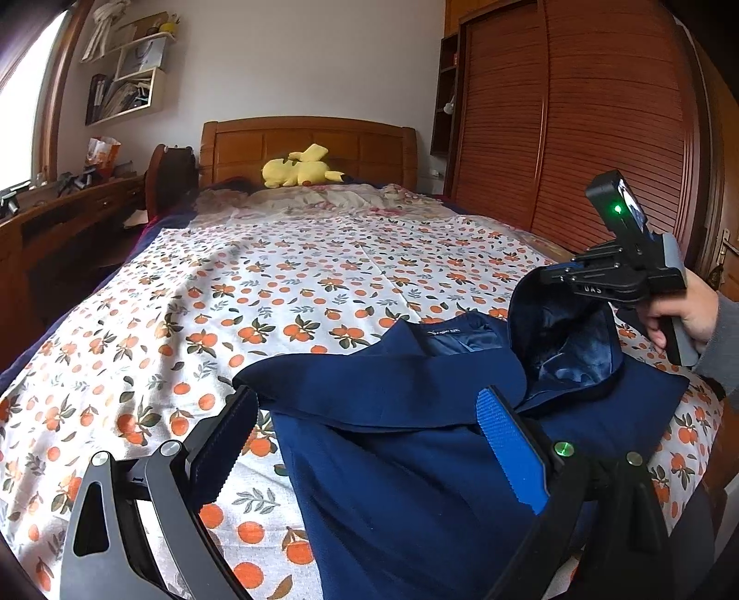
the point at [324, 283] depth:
54 cm
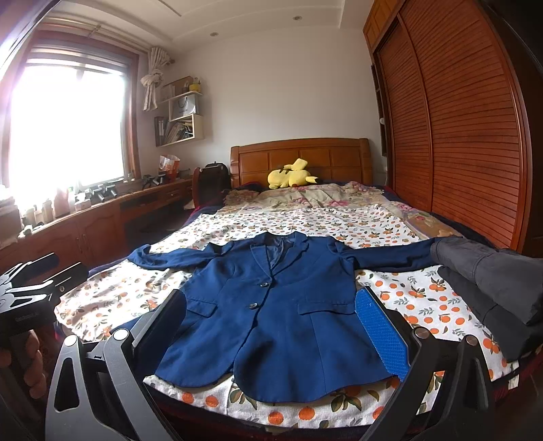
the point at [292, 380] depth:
24 cm
